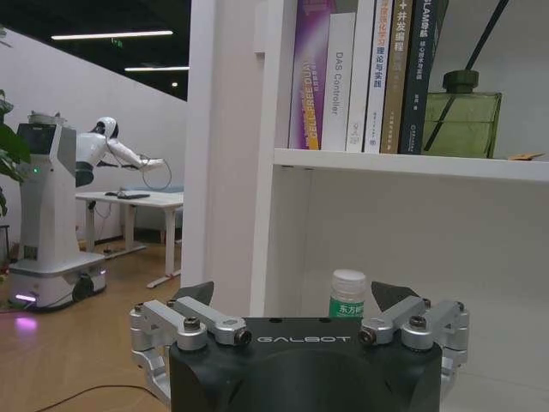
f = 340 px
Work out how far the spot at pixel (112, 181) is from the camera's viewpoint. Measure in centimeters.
Around 398 centimeters
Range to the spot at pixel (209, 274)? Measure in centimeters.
Around 70 centimeters
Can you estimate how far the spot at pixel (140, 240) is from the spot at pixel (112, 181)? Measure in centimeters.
Around 84 centimeters
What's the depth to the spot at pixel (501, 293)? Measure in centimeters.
Around 54 centimeters
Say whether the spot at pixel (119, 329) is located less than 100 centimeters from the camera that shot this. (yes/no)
No
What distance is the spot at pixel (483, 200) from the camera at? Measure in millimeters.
Around 535 millimeters
